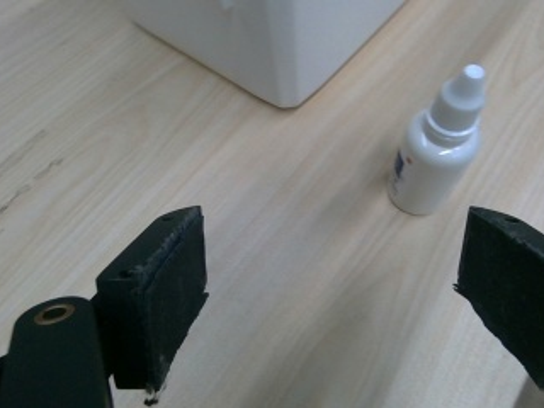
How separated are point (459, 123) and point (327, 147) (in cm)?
9.0

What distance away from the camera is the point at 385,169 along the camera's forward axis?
0.202 metres

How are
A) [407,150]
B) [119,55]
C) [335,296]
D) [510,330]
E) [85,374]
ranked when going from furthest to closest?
[119,55]
[335,296]
[407,150]
[510,330]
[85,374]

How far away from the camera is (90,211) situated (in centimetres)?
21.2

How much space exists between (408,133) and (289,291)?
3.61 inches

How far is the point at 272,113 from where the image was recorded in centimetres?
22.6

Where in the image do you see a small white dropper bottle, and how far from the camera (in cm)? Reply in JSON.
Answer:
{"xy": [436, 153], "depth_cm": 14.3}

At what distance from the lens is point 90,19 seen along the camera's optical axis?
282 millimetres

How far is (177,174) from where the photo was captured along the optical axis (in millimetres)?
215

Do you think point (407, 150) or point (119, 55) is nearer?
point (407, 150)

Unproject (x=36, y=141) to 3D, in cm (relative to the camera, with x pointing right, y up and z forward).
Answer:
(-14.4, 3.8, 23.7)

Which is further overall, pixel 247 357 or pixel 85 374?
pixel 247 357

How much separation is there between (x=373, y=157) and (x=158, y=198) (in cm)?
12.2

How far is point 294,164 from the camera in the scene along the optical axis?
209 mm

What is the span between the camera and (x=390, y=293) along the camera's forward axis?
173 mm

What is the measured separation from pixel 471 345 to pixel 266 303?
9.6 centimetres

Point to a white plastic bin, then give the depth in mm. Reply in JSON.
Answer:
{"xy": [281, 51], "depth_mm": 178}

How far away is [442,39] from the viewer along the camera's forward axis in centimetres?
23.7

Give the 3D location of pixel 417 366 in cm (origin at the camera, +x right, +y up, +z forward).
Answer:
(6.5, -7.2, 15.9)
